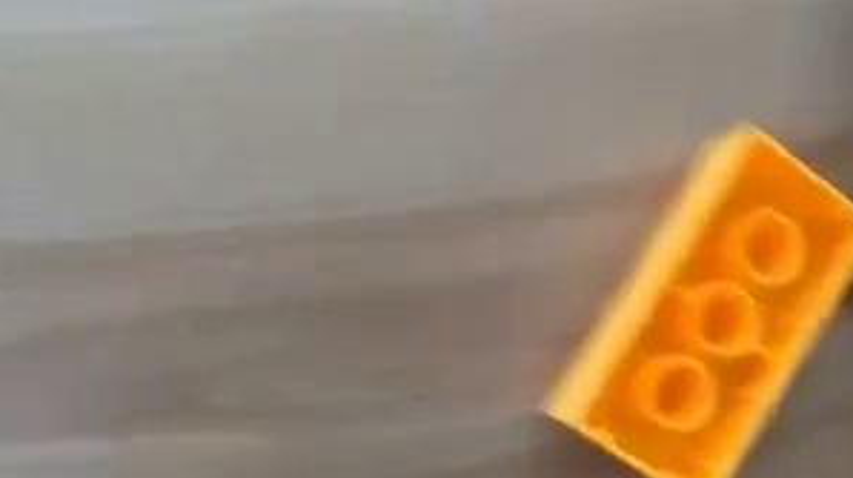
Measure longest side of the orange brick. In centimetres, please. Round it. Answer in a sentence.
Along its longest axis, the orange brick measures 6 centimetres.
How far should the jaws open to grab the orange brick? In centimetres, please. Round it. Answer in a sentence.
The breadth of the orange brick is about 4 centimetres.
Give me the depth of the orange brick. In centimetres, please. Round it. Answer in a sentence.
Seen from the camera, the orange brick lies at a depth of 17 centimetres.
